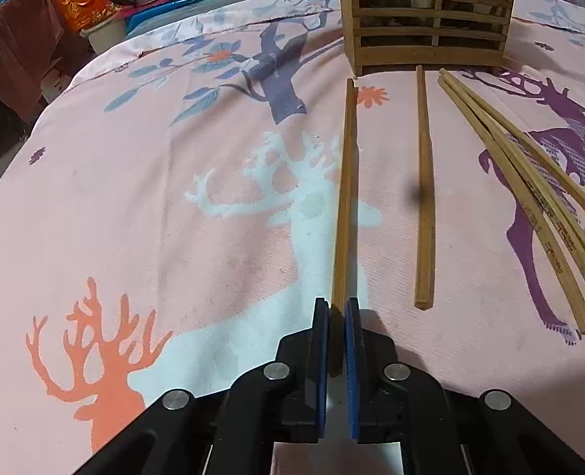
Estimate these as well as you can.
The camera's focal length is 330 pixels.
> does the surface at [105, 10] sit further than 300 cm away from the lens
no
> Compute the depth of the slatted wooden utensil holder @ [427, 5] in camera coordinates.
Maybe 18.8 cm.
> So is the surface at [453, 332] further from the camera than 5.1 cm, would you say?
yes
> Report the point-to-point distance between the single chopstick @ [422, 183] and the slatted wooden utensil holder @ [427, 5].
Around 15.8 cm.
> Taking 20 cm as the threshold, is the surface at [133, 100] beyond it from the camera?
yes
